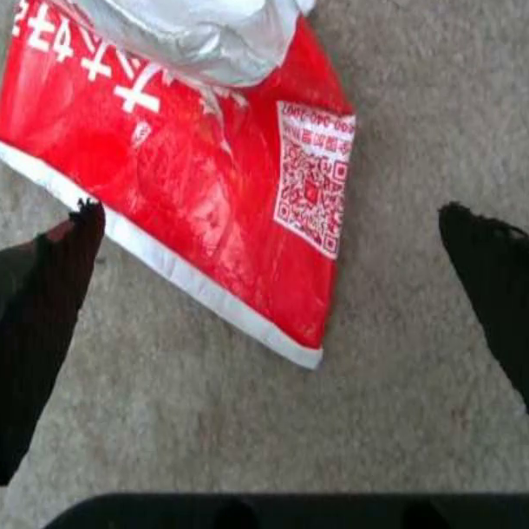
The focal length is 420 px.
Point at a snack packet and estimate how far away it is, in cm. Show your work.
Location: (172, 166)
Edges: (17, 2), (343, 205)
Apparent size = sqrt((343 - 17)**2 + (205 - 2)**2) = 384 px
Physical size ~ 15.6 cm
Distance = focal length * physical size / apparent size = 420 * 15.6 / 384 = 17.1 cm
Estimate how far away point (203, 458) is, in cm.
16.9
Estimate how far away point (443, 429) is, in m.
0.146
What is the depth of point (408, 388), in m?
0.149
